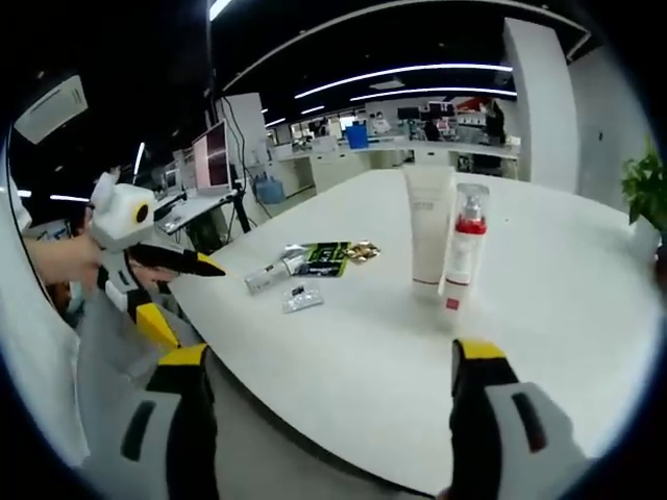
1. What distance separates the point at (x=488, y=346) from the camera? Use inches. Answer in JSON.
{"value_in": 3.1}
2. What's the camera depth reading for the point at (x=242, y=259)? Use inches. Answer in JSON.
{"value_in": 19.9}
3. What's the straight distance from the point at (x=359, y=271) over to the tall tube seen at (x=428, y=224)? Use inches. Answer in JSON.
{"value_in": 6.9}
